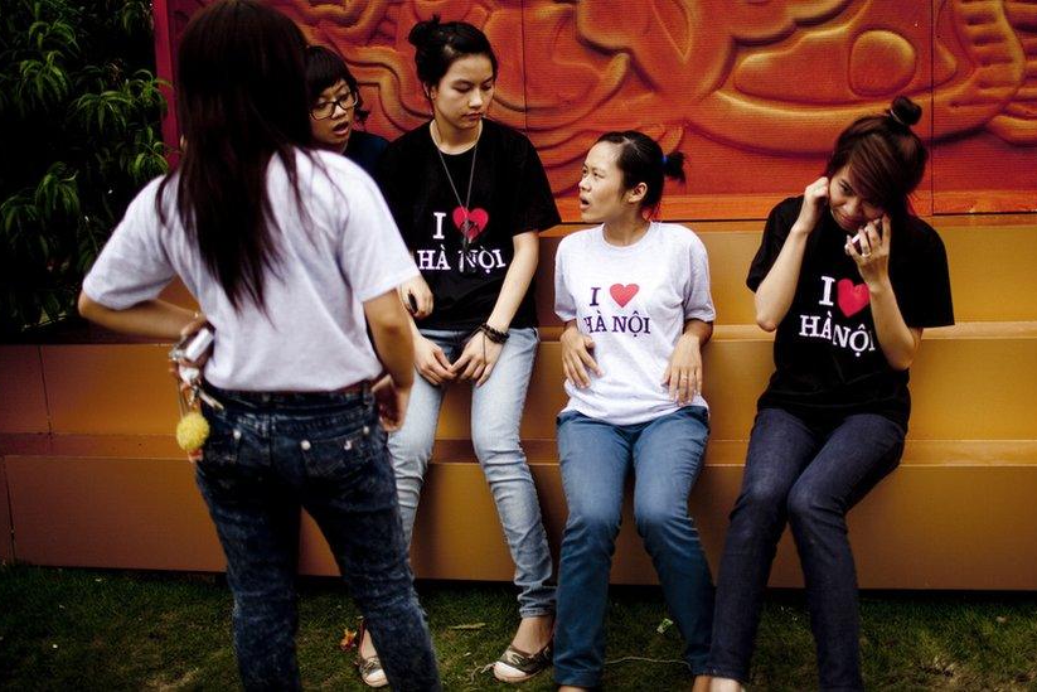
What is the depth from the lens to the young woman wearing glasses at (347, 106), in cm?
290.2
